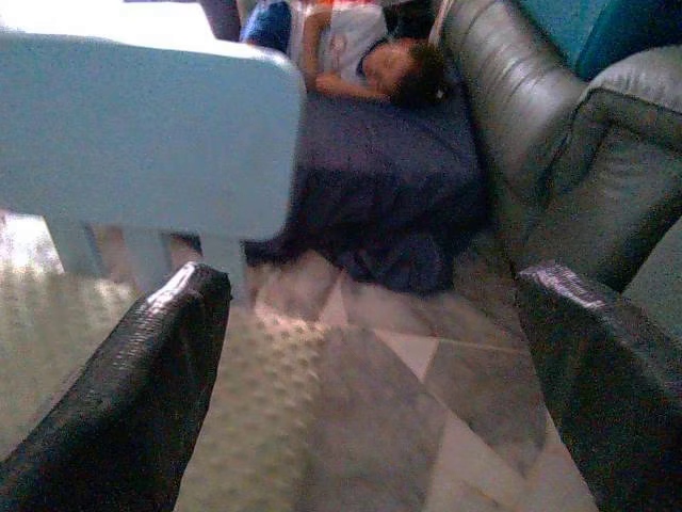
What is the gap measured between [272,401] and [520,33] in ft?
2.956

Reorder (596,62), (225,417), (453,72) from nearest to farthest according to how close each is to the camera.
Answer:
(225,417) < (596,62) < (453,72)

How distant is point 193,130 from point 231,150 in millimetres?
38

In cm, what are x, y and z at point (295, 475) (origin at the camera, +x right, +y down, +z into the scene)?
(-3.9, 18.6, 36.2)

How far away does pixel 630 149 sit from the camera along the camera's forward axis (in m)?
0.593

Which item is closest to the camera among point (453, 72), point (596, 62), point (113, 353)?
point (113, 353)

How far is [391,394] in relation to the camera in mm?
820

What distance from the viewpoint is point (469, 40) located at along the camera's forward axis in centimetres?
107.2

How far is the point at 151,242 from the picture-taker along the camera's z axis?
0.481 meters

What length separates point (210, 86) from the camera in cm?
36.7

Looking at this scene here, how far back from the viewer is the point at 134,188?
435 mm

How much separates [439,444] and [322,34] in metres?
0.987

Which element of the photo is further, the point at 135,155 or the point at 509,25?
the point at 509,25

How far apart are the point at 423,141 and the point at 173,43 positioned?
2.279ft

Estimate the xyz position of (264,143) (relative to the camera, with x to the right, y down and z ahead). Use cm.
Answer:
(-7.0, -9.8, 39.3)

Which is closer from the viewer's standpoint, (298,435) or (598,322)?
(598,322)

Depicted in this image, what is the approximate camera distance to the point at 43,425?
57 mm

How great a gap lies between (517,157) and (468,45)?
1.467 ft

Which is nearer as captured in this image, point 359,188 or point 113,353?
point 113,353

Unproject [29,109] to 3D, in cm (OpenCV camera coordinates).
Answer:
(-28.5, -13.1, 39.5)

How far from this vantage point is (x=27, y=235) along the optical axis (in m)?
1.064

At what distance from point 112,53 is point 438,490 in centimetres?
74.8

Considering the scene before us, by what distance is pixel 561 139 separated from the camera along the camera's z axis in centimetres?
69.9
